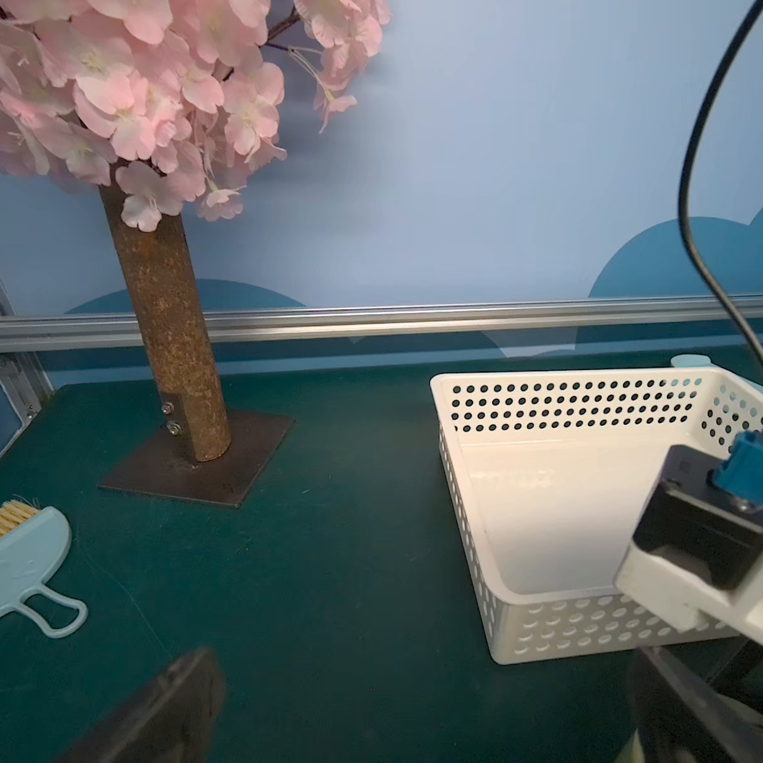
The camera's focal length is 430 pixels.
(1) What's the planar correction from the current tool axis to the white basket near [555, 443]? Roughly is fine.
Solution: Right 6 inches / down 6 inches.
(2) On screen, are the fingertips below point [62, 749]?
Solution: No.
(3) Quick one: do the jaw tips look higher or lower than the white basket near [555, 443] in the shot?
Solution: Lower.
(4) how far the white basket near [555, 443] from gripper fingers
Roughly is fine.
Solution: 16 inches.
